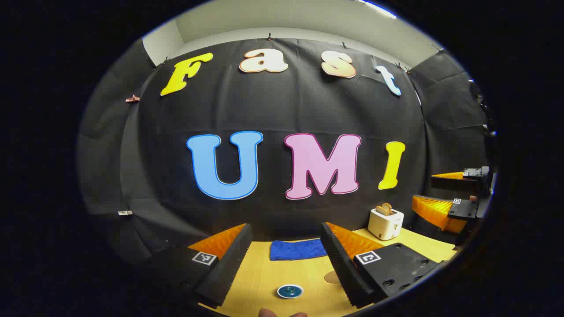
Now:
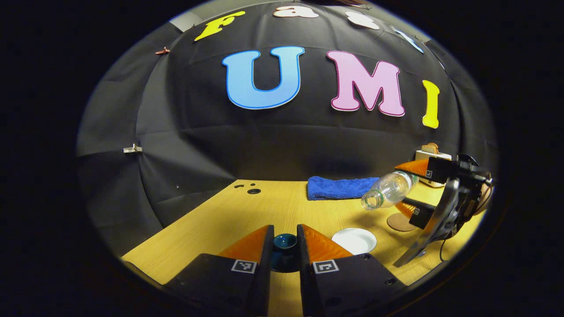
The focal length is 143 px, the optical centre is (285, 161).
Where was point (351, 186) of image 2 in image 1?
[306, 247]
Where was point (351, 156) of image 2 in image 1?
[304, 227]
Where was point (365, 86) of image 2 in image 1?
[319, 172]
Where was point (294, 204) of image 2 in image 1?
[259, 264]
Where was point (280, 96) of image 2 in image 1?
[241, 190]
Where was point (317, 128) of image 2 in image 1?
[274, 211]
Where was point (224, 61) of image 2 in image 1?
[188, 143]
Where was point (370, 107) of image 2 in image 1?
[322, 192]
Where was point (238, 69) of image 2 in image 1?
[201, 158]
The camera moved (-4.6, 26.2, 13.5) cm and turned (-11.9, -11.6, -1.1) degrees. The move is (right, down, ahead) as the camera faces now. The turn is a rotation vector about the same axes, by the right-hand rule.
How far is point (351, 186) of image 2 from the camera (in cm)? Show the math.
Same point in image 1: (306, 247)
Lens distortion: too large to triangulate
Estimated depth ~ 51.7 cm
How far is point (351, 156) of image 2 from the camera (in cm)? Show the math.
Same point in image 1: (304, 227)
Lens distortion: too large to triangulate
Estimated depth ~ 53.3 cm
